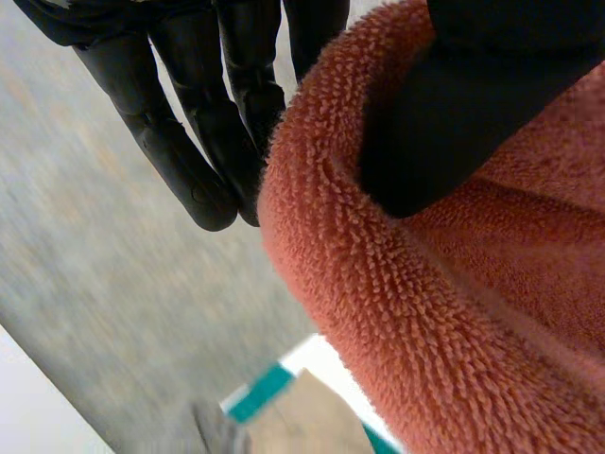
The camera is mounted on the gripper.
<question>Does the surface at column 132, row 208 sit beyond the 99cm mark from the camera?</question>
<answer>No.</answer>
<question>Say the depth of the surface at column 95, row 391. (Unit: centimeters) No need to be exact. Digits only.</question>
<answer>59</answer>
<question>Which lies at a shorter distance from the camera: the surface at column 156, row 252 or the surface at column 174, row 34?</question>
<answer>surface at column 174, row 34</answer>
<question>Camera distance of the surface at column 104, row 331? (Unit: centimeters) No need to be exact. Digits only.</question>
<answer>59</answer>
